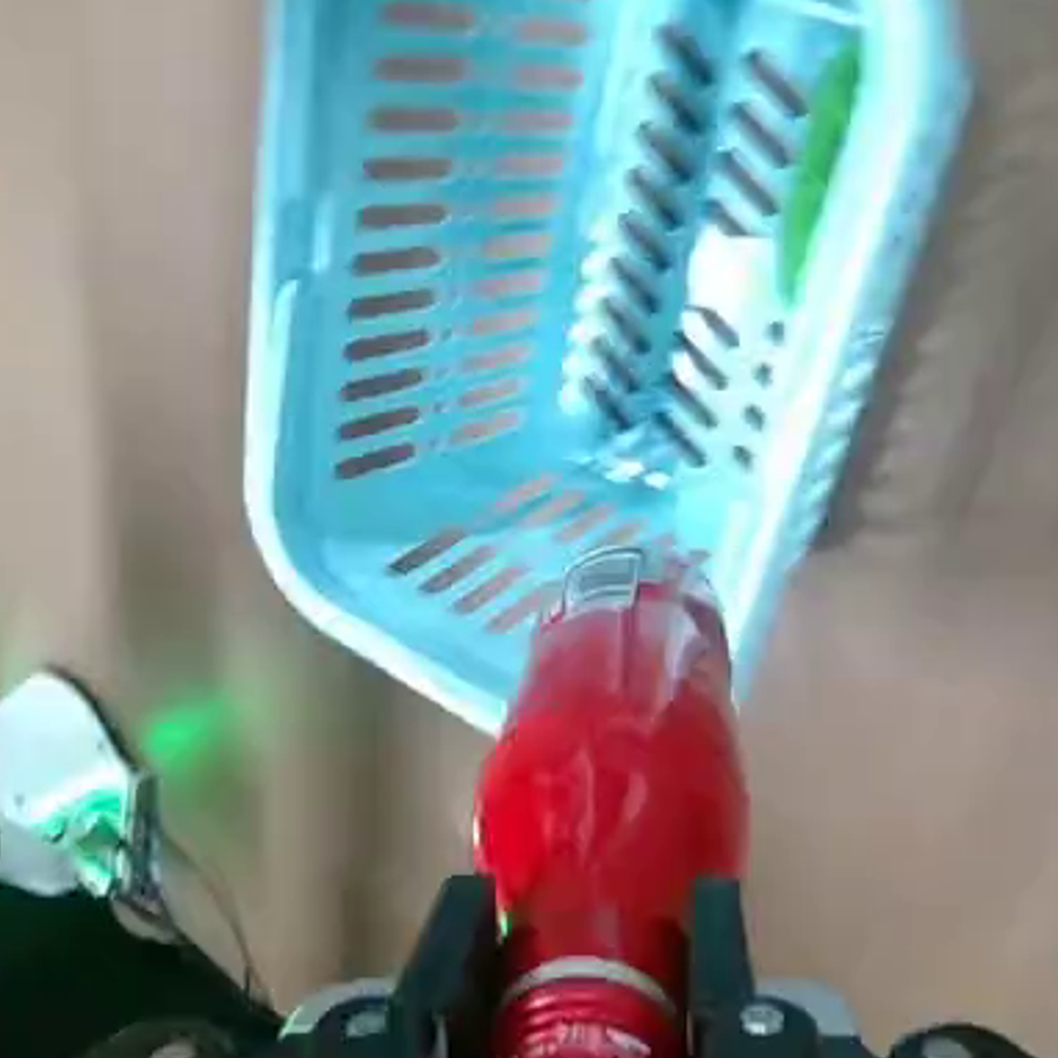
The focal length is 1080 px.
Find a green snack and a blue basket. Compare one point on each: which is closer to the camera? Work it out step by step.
Green snack: at (826, 101), depth ≈ 45.4 cm
Blue basket: at (535, 344), depth ≈ 55.6 cm
Depths: 45.4 < 55.6
Answer: green snack
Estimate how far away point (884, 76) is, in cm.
27.7
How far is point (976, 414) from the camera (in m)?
0.48
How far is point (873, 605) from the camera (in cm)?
53.3
